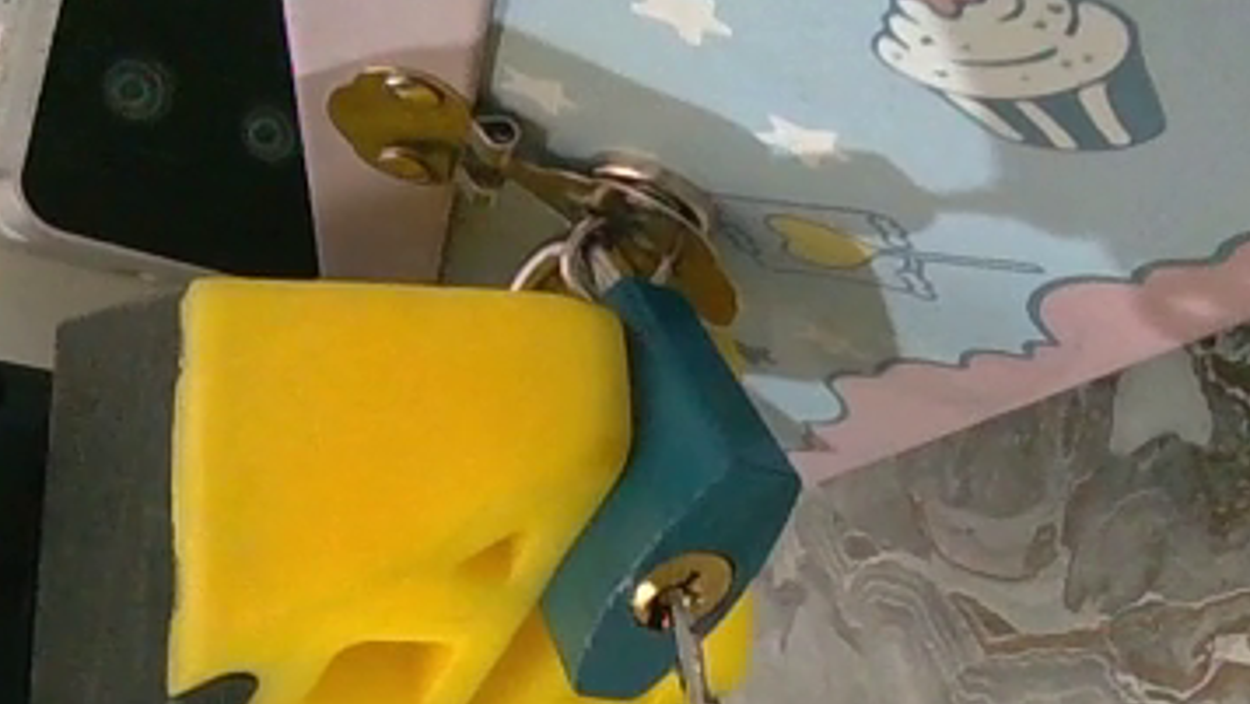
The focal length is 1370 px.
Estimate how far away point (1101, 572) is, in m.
0.190
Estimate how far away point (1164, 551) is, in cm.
17.7
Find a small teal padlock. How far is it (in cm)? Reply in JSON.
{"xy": [698, 509], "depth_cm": 10.0}
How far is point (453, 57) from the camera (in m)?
0.110
